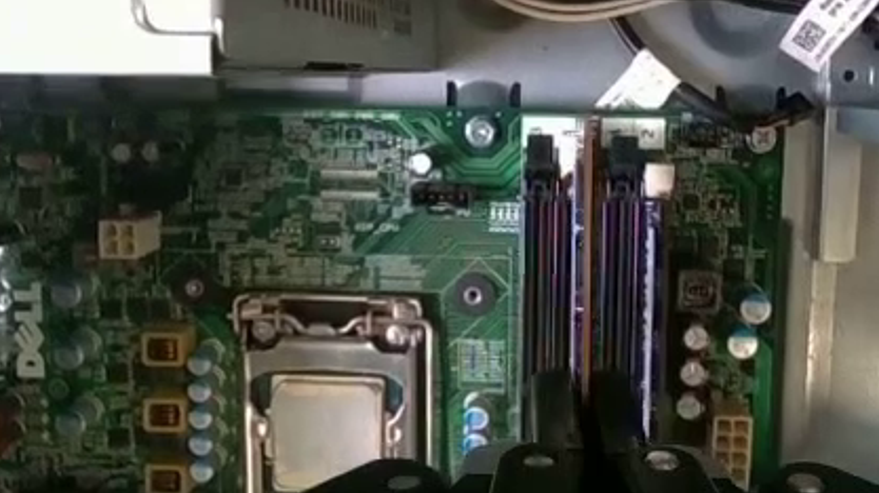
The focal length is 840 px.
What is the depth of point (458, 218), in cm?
21.9
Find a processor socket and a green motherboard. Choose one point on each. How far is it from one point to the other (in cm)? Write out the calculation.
Processor socket: pixel (340, 369), depth ~ 21.9 cm
Green motherboard: pixel (110, 281), depth ~ 22.3 cm
Gap across the image ~ 6.7 cm
Depth gap = 22.3 - 21.9 = 0.4 cm
Distance = sqrt(gap across the image**2 + depth gap**2) = sqrt(6.7**2 + 0.4**2) = 6.7 cm
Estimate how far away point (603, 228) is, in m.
0.20
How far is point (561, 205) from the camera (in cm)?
21.0
